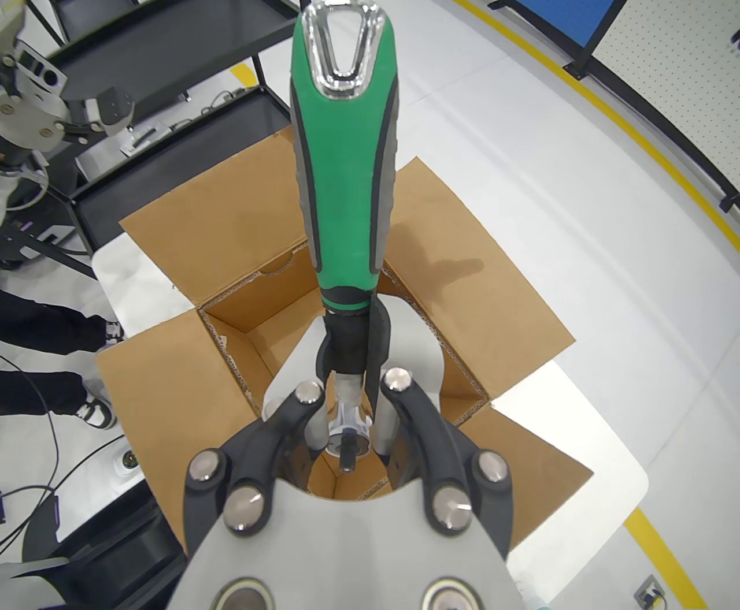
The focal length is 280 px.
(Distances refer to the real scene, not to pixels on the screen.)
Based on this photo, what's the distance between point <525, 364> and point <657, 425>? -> As the crow flies, point <525, 364> to point <657, 425> is 1383 mm.
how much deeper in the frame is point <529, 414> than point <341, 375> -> The front-to-back separation from point <341, 375> back to point <529, 414> is 342 mm.
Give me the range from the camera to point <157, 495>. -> Along the camera's viewing axis, point <157, 495> is 268 mm out.
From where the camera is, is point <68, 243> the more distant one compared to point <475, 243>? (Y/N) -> Y
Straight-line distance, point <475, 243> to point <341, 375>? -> Measured point to point, point <475, 243> and point <341, 375> are 280 mm apart.
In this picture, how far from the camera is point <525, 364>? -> From the viewpoint of this photo, point <525, 364> is 315 mm away.
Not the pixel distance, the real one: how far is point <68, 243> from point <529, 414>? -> From point <68, 243> to point <529, 414> it is 1780 mm.
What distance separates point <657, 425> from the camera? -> Point <657, 425> is at a depth of 1076 mm.
